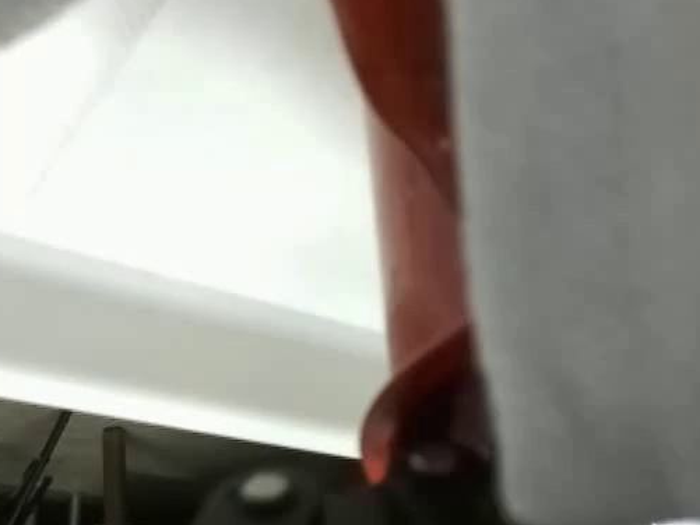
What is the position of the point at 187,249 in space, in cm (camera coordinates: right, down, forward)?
(-3.6, -0.3, 24.5)

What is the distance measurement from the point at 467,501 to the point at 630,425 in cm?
4.7

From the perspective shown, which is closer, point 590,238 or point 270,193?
point 590,238

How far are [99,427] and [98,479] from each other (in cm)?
21.9

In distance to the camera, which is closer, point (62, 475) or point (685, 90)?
point (685, 90)

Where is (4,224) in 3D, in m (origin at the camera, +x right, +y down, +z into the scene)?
(-0.072, -0.008, 0.233)

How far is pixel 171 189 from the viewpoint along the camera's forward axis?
0.732 feet

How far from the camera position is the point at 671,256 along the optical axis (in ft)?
0.216

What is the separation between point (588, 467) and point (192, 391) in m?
0.204

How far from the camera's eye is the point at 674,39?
0.066 m

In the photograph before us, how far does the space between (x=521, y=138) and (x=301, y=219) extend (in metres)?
0.171

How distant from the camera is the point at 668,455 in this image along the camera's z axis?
6.6 centimetres

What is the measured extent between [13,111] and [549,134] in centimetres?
14.9

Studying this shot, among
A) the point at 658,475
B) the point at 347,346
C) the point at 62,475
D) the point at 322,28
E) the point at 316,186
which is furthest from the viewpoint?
the point at 62,475

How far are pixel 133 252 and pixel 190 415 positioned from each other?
1.85 inches

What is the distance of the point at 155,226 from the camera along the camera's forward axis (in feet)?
0.774

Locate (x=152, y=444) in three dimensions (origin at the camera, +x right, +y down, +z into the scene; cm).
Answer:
(-37.7, 35.8, 209.1)

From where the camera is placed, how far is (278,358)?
10.85 inches

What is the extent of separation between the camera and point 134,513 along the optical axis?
7.588 feet

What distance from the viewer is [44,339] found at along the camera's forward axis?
0.245 meters

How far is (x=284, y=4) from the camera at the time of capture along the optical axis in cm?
17.7

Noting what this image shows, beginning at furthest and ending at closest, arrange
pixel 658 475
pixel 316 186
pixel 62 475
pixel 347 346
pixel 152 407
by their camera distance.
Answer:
pixel 62 475, pixel 347 346, pixel 152 407, pixel 316 186, pixel 658 475
